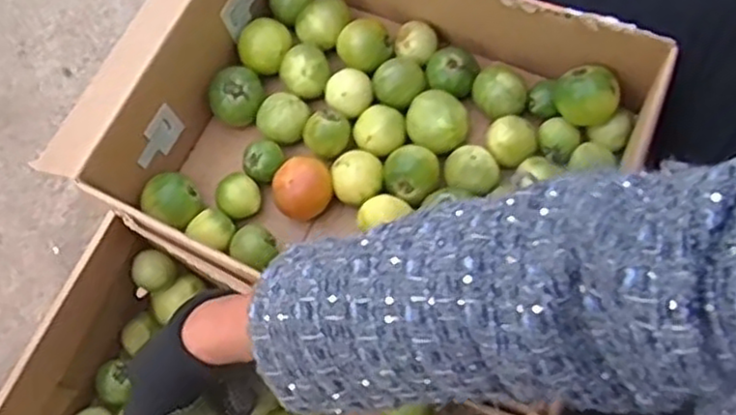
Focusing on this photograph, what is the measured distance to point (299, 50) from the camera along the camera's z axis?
59.8 centimetres

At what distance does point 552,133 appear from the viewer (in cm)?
56.8

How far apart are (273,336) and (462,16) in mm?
324

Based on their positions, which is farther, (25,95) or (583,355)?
(25,95)

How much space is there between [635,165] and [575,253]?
0.20 meters

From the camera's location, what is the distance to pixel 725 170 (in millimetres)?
276

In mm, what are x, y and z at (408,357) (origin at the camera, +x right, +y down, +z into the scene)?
(19, 71, 353)

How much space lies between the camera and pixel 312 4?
24.14 inches

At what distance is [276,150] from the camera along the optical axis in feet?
1.91

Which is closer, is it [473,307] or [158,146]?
[473,307]

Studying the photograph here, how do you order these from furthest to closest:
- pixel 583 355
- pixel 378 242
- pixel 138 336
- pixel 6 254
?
pixel 6 254, pixel 138 336, pixel 378 242, pixel 583 355

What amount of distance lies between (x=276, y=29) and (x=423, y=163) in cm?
17.8

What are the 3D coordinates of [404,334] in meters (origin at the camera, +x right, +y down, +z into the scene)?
(0.017, 0.059, 0.348)

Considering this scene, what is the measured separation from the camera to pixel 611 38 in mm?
514

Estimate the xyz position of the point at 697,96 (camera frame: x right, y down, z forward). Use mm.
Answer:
(238, -81, 510)

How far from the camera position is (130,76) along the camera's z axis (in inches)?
21.12

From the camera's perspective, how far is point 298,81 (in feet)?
1.95

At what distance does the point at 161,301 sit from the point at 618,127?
377mm

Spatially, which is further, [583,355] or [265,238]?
[265,238]

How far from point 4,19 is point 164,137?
0.33m

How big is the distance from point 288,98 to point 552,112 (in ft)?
0.71

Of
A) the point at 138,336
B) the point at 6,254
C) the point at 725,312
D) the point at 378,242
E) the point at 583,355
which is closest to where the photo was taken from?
the point at 725,312

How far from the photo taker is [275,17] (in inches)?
24.81
